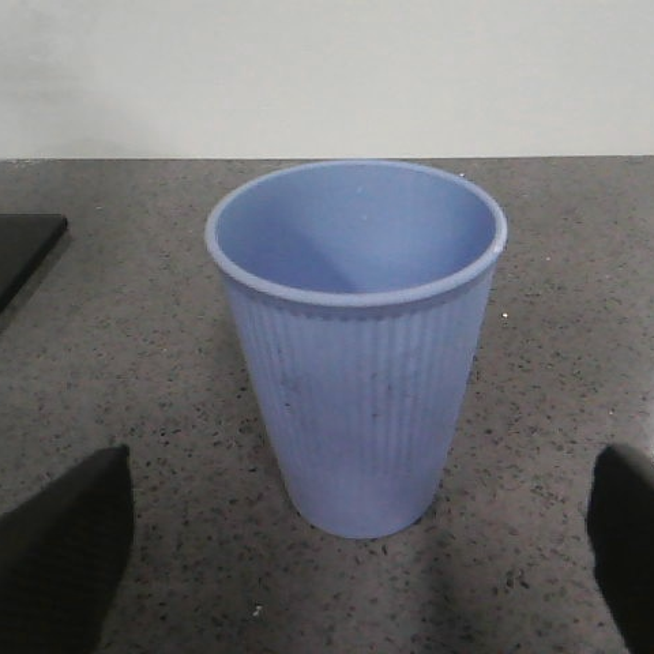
Q: Quick check: the ribbed pale blue cup wider than 10 cm?
A) No
B) Yes
A: A)
Q: Work out how long the ribbed pale blue cup is.
A) 5.1 cm
B) 11.1 cm
C) 24.1 cm
D) 52.6 cm
A: B)
Q: Range to the ribbed pale blue cup?
A) 22.1 cm
B) 80.9 cm
C) 154.5 cm
D) 42.3 cm
A: A)
